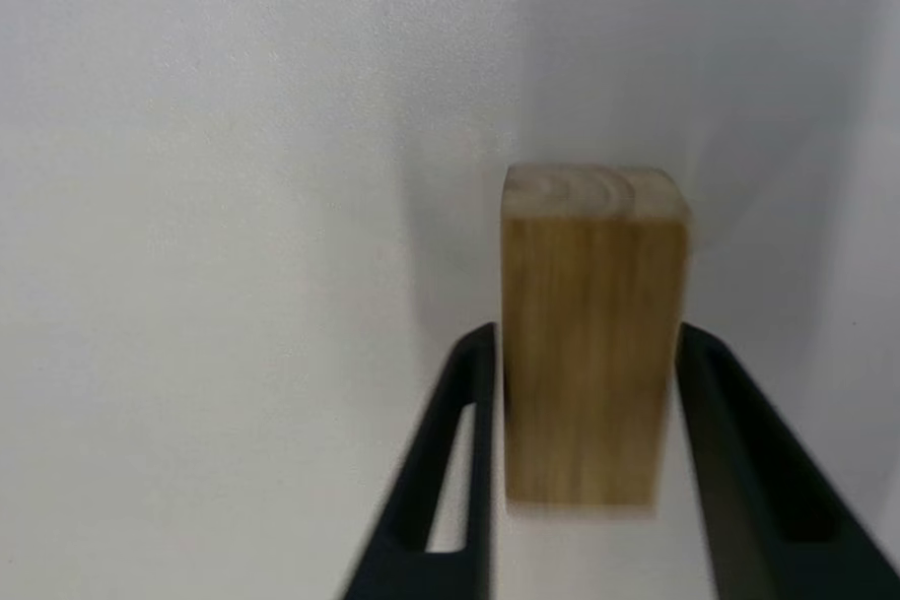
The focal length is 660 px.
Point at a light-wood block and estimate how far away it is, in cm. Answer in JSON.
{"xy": [592, 219], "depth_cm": 9.2}
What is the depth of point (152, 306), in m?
0.141
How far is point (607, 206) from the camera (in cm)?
9.6
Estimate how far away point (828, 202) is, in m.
0.128
